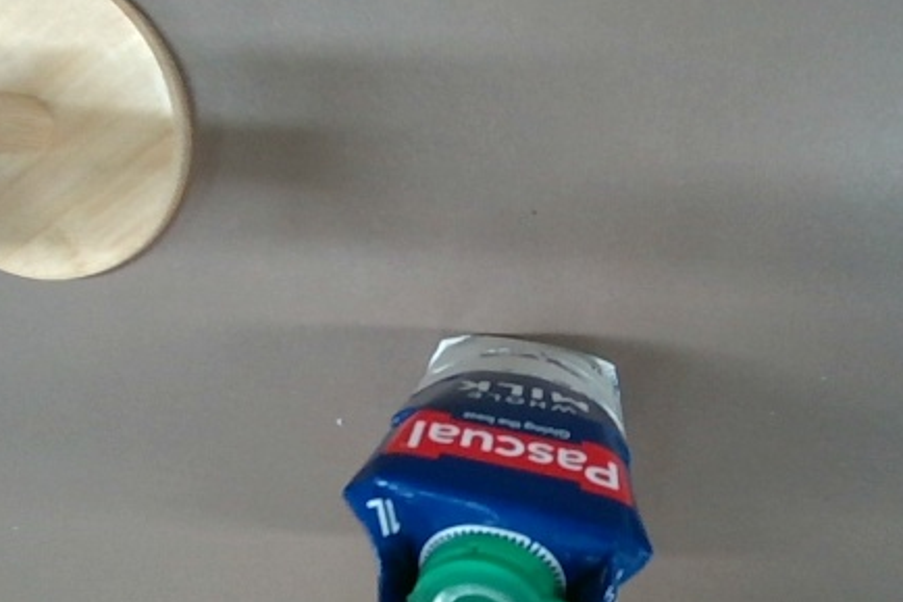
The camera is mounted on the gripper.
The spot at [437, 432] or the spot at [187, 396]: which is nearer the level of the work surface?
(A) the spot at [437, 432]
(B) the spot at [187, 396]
B
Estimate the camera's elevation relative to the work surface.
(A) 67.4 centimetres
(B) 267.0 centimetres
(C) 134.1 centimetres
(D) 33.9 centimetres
D
